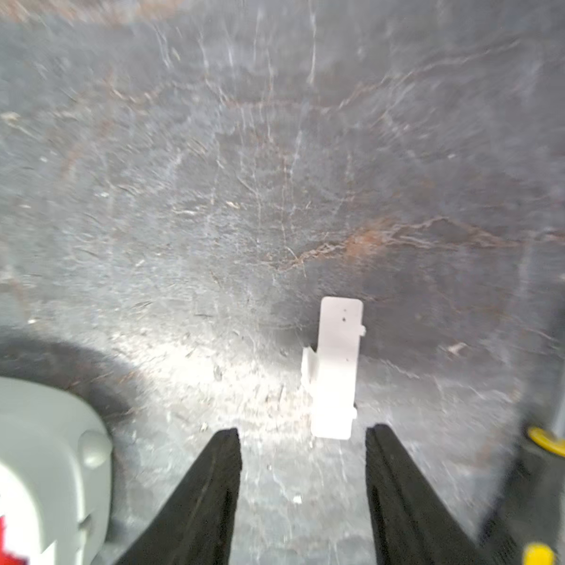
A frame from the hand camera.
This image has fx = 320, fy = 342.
### Identify whether the screwdriver is left or right of the gripper in the image.
right

### Along the approach direction, how far is the screwdriver past the fingertips? Use m.
0.007 metres

### Report the screwdriver's offset above or below the gripper's aim line in the end effector's frame. Use m.
down: 0.052 metres

